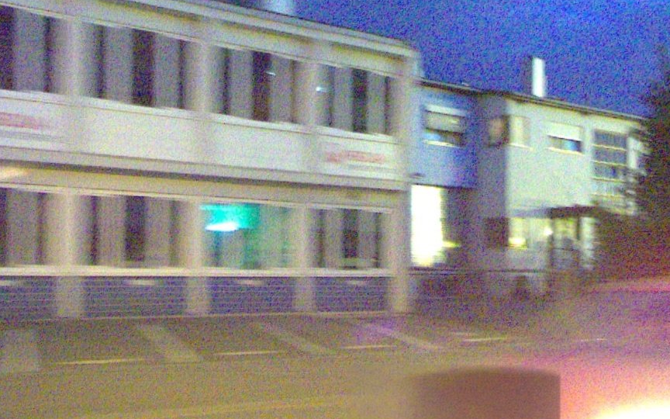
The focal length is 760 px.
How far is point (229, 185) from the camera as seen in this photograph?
17443mm

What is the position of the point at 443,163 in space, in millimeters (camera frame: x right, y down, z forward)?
(4546, -1864, 34054)

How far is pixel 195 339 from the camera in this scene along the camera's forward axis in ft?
43.8

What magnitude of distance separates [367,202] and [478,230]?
16111mm

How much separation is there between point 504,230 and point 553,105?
19.2 ft

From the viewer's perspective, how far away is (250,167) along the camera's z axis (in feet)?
56.8

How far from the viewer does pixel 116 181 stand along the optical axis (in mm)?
15645

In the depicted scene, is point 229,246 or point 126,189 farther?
point 229,246

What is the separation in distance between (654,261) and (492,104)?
12.9 m

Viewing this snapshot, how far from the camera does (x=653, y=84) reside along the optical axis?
2709cm

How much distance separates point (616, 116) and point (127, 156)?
94.7ft

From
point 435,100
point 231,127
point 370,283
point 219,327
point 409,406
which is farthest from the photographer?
point 435,100

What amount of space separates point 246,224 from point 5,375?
1178 cm

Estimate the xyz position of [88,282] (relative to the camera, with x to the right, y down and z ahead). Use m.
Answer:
(-5.08, 1.44, 15.14)

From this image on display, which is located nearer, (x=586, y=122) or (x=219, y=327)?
(x=219, y=327)

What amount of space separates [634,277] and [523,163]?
11.1 metres

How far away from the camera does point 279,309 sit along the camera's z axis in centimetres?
1815

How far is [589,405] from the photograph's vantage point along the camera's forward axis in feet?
16.0

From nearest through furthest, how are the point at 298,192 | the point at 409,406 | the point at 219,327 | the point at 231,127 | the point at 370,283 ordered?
the point at 409,406 < the point at 219,327 < the point at 231,127 < the point at 298,192 < the point at 370,283

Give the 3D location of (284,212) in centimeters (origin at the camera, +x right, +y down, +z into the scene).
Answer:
(-133, 8, 1938)

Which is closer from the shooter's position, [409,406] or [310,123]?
[409,406]

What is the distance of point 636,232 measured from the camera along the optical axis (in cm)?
2424

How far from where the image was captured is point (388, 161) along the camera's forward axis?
66.1 ft
